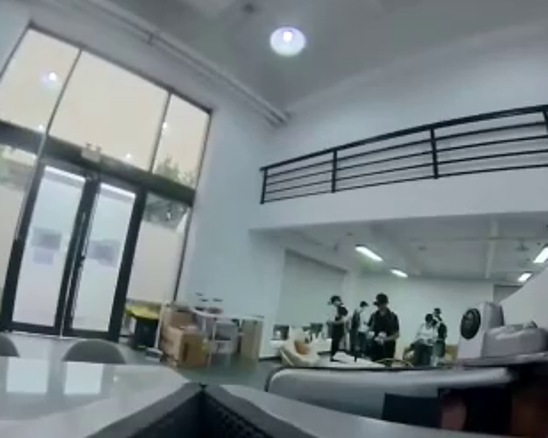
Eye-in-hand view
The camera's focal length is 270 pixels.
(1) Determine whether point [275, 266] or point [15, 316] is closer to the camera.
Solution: Point [15, 316]
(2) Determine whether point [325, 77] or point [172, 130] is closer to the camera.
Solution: Point [172, 130]
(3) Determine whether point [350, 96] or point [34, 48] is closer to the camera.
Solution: Point [34, 48]
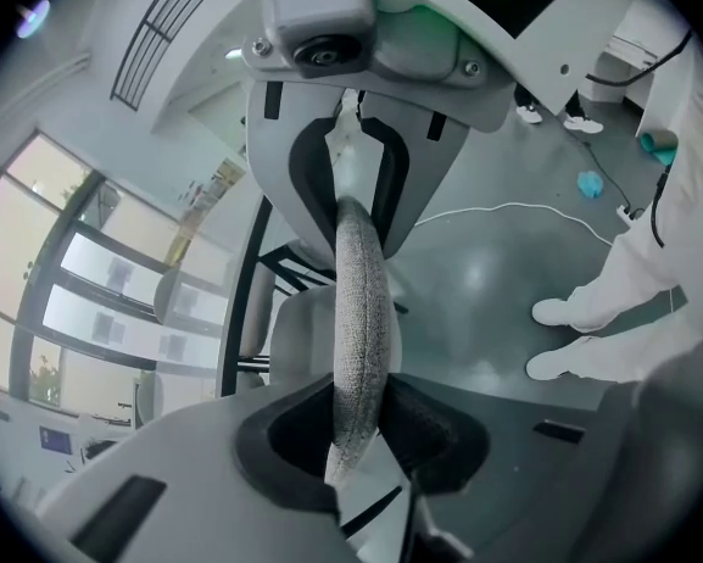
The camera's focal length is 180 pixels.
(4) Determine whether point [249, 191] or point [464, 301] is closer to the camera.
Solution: Point [249, 191]
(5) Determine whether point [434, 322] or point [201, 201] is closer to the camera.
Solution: Point [434, 322]
